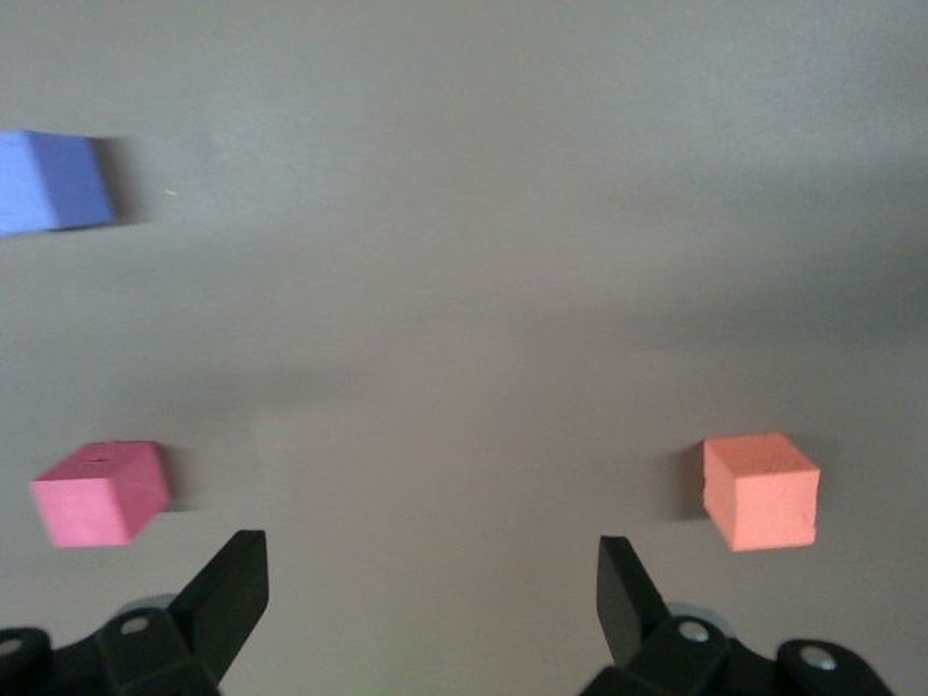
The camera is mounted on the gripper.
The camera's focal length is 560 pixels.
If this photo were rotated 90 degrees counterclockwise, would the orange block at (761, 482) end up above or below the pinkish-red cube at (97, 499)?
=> above
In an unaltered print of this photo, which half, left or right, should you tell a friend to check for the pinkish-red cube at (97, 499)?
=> left
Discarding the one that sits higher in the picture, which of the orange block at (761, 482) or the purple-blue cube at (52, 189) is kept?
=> the orange block
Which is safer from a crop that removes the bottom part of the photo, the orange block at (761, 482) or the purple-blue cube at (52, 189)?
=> the purple-blue cube
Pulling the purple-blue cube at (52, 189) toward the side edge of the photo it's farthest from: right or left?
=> right
